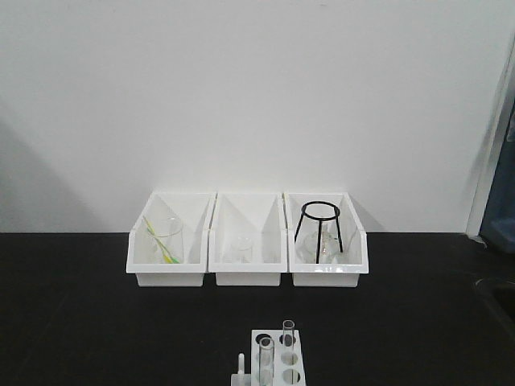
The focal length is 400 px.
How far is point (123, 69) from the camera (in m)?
0.85
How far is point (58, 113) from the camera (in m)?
0.88
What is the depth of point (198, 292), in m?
0.80
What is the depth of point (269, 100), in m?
0.87
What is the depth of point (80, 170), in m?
0.94
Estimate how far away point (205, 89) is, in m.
0.86
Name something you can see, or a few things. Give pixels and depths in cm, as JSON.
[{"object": "grey pegboard drying rack", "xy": [498, 229], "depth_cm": 92.4}, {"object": "black wire tripod stand", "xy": [305, 215], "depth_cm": 95.5}, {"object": "small glass flask", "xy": [241, 252], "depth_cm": 89.7}, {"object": "clear glass beaker", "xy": [170, 242], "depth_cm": 93.5}, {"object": "clear glass erlenmeyer flask", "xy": [321, 246], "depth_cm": 87.2}, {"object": "yellow green stirring stick", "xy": [166, 253], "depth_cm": 86.3}]
